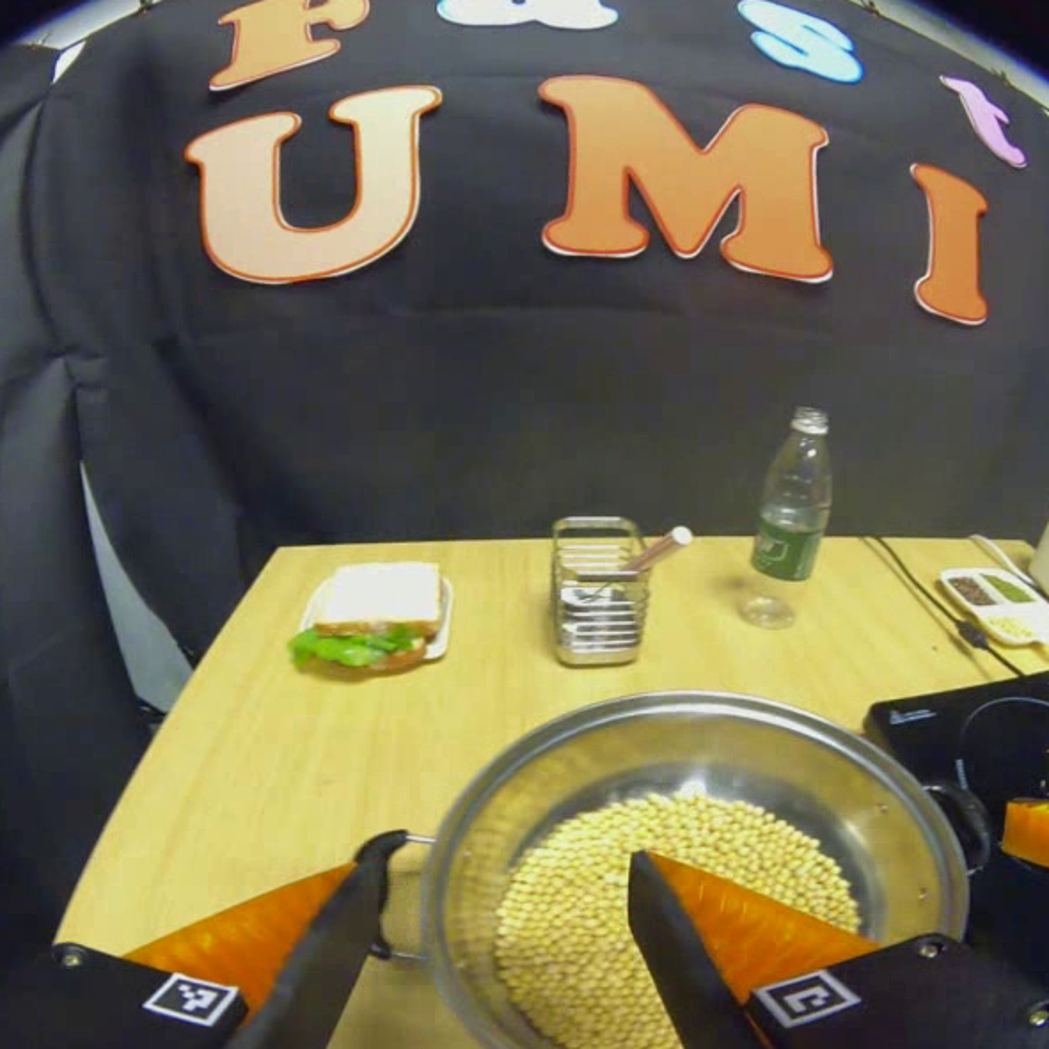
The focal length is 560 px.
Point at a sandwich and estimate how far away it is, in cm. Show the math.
Location: (377, 616)
Endpoints: (309, 616), (442, 616)
Apparent size = 442 − 309 = 133 px
Actual size ≈ 11.1 cm
Distance = focal length × actual size / apparent size = 560 × 11.1 / 133 = 46.7 cm
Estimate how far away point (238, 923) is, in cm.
9.3
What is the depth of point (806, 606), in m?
0.520
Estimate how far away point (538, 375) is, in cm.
57.1
